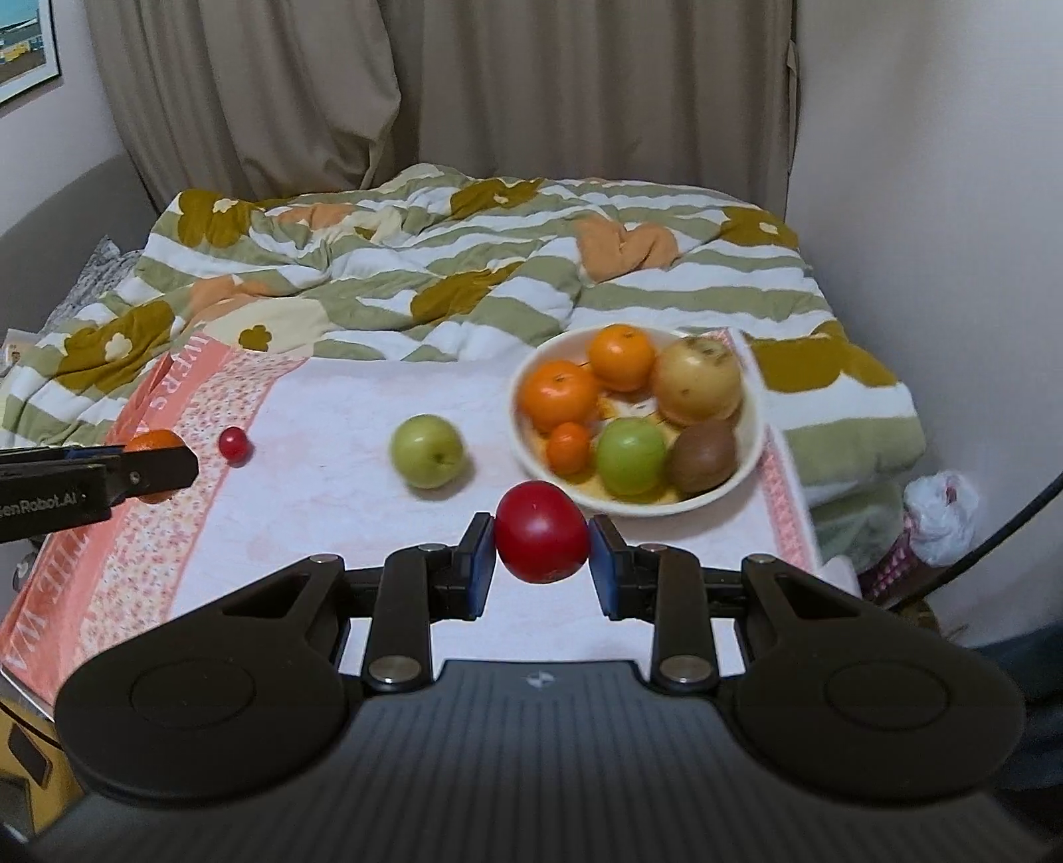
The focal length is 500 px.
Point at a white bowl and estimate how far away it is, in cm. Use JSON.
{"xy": [524, 435], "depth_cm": 36.8}
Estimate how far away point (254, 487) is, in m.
0.37
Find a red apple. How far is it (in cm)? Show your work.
Location: (542, 540)
Endpoints: (504, 495), (574, 573)
Apparent span = √((574 - 504)² + (573 - 495)²) = 105 px
Actual span ≈ 3.0 cm
Depth = focal length · actual span / apparent span = 500 · 3.0 / 105 = 14.3 cm
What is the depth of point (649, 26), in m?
1.02
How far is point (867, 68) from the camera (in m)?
0.67
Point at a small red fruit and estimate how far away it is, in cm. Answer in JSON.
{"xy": [234, 443], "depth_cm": 37.9}
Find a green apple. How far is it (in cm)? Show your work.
Location: (425, 450)
Endpoints: (411, 417), (442, 487)
Apparent span = √((442 - 411)² + (487 - 417)²) = 77 px
Actual span ≈ 5.5 cm
Depth = focal length · actual span / apparent span = 500 · 5.5 / 77 = 35.7 cm
